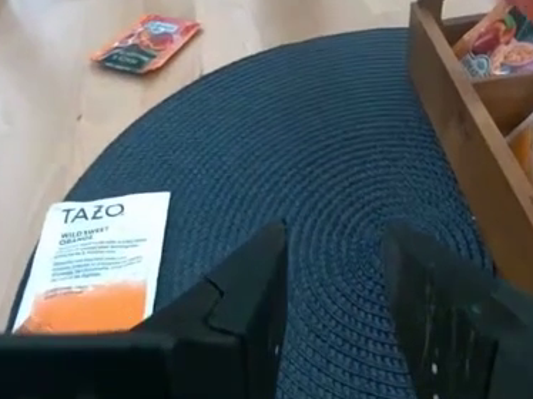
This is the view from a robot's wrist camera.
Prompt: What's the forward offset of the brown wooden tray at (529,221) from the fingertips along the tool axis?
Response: about 65 mm

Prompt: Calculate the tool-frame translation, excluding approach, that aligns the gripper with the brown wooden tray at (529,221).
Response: right: 79 mm, down: 27 mm

